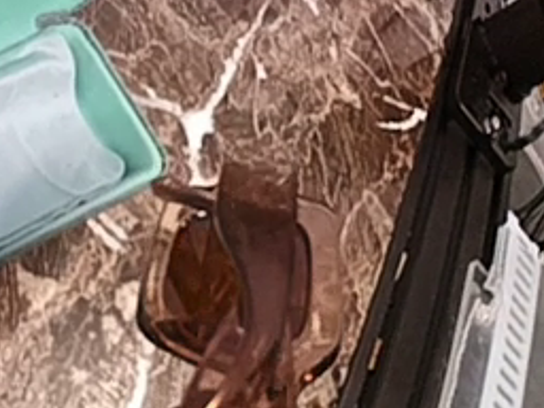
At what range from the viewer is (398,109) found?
0.408 m

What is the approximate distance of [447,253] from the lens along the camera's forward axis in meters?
0.387

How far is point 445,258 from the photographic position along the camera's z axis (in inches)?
15.07

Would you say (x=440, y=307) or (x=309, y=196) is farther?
(x=440, y=307)

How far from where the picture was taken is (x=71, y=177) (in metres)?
0.227

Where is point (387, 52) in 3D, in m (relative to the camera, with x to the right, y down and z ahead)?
(0.070, -0.090, 0.427)

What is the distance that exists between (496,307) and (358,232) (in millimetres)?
112

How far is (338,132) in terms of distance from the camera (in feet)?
1.176

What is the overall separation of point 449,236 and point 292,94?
12.2 centimetres

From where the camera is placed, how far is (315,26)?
383 millimetres

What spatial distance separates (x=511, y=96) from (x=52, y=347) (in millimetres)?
396

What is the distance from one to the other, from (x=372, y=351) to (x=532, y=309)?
0.535ft

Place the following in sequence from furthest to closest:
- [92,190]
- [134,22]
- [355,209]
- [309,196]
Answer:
1. [355,209]
2. [309,196]
3. [134,22]
4. [92,190]

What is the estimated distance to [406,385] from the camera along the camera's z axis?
0.322 meters

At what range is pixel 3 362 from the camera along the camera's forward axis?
19.9 centimetres

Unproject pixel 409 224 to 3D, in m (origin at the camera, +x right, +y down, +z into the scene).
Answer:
(0.070, 0.010, 0.371)

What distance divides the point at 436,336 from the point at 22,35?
23.8 centimetres

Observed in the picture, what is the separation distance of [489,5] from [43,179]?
0.452 meters

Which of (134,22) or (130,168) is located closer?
(130,168)

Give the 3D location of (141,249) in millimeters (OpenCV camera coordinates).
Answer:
(-45, 16, 250)

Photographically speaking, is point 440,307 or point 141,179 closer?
point 141,179

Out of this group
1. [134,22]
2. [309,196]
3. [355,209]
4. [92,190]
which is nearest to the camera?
[92,190]

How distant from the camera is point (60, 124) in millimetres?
236
